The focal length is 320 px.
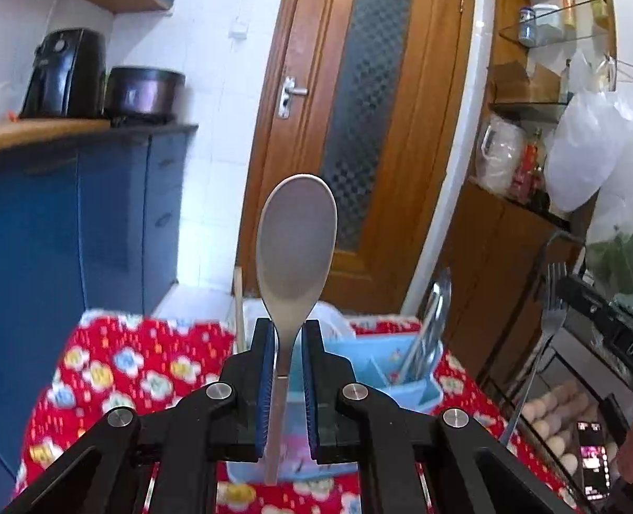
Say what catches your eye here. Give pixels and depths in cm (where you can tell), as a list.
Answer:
- pale wooden spoon (297, 242)
- metal fork (553, 314): 21.3 cm
- red flowered tablecloth (113, 373): 31.5 cm
- light blue utensil box (381, 373): 27.7 cm
- chopstick (238, 305)

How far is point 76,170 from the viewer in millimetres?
544

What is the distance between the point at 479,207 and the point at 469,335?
48.3cm

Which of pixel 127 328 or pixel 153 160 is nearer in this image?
pixel 127 328

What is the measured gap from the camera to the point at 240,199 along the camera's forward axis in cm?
140.0

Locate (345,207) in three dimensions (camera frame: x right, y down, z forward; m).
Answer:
(0.132, -0.222, 1.447)

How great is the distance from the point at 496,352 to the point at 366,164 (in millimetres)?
1040

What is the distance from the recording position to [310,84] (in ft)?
3.991

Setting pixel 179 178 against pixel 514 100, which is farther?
pixel 179 178

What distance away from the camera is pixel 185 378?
351 millimetres

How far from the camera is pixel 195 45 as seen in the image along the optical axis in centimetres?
110.7

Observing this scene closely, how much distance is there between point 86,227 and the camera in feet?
2.101

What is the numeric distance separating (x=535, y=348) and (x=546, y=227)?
34.2cm

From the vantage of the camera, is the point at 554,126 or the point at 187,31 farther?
the point at 187,31

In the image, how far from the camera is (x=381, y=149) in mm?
1349

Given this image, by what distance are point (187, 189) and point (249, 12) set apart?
0.852 m

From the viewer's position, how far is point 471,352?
3.347ft

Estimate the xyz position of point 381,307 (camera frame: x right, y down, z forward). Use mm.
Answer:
(338, 261, 1640)
